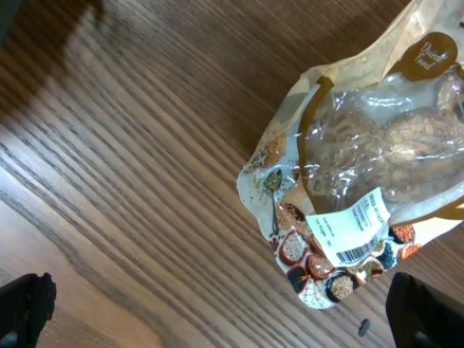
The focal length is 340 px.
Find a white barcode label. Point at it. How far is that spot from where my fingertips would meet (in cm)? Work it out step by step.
Where the fingertips would meet: at (214, 292), depth ≈ 9.5 cm
White barcode label: at (349, 230), depth ≈ 17.4 cm
Forward = object depth − fingertip depth = 17.4 − 9.5 = 7.9 cm
Right of the fingertips ≈ 6.8 cm
Down from the fingertips ≈ -0.4 cm
Distance = √(forward² + right² + down²) = √(7.9² + 6.8² + (-0.4)²) = 10.4 cm
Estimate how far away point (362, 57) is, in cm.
16.6
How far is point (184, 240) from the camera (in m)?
0.205
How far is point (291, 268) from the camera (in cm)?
19.5
